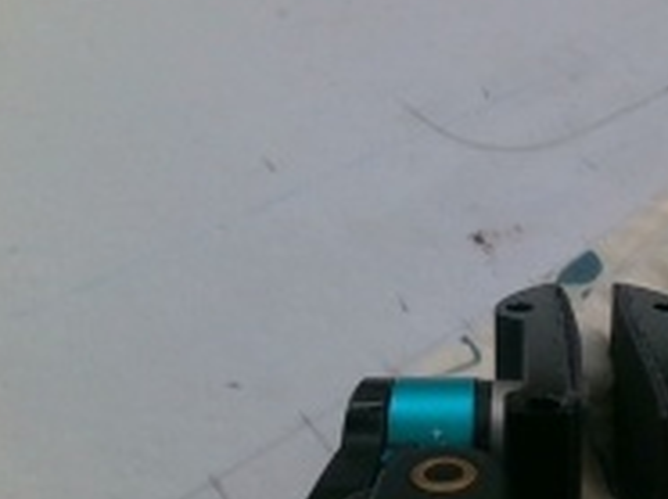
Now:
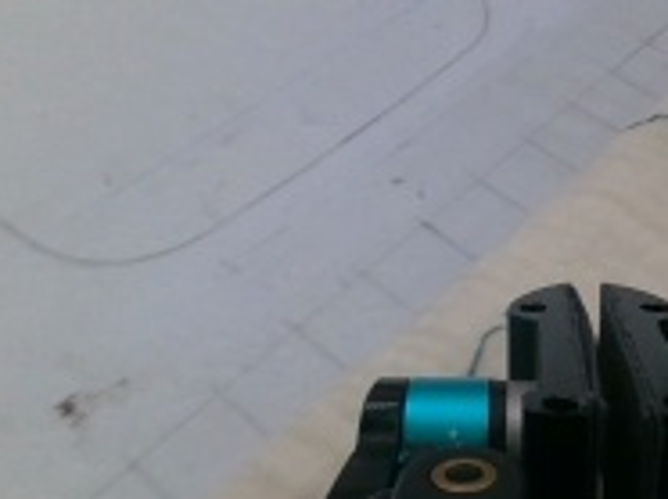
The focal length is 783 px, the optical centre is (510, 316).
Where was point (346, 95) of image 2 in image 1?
[663, 58]
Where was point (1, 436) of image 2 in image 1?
[432, 250]
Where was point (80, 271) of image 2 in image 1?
[475, 150]
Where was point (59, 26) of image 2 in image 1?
out of view
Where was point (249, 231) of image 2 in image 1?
[599, 141]
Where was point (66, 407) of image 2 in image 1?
[477, 238]
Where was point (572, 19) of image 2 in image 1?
out of view
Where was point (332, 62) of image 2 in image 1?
[649, 34]
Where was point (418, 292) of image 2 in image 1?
out of view
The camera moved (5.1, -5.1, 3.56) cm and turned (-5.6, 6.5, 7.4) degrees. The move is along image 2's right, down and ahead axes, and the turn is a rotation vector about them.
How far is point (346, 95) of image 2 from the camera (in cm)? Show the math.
In image 1: (663, 58)
Lens distortion: small
With the camera's turn undone = (663, 58) rotated by (5.6, -6.5, -7.4) degrees = (537, -38)
Parallax in x = 537 - 346 = 191 px
Pixels from centre = 537 - 510 = 27 px
Depth = (focal length * move right - pixels from centre * move ahead) / parallax = (783 * 5.1 - 27 * 3.56) / 191 = (3993.3 - 96.12) / 191 = 3897.18 / 191 = 20.4 cm
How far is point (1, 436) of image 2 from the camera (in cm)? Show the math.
In image 1: (432, 250)
Lens distortion: small
With the camera's turn undone = (432, 250) rotated by (5.6, -6.5, -7.4) degrees = (326, 187)
Parallax in x = 326 - 1 = 325 px
Pixels from centre = 326 - 510 = -184 px
Depth = (focal length * move right - pixels from centre * move ahead) / parallax = (783 * 5.1 - (-184) * 3.56) / 325 = (3993.3 - (-655.04)) / 325 = 4648.34 / 325 = 14.3 cm
